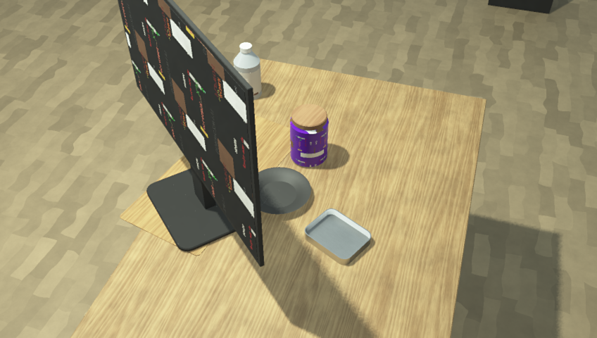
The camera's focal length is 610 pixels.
camera range to the plate seen at (282, 190):
1.36 m
the jar seen at (309, 135) depth:
1.35 m
distance between the bottle seen at (249, 67) and the jar seen at (309, 135):
0.30 m
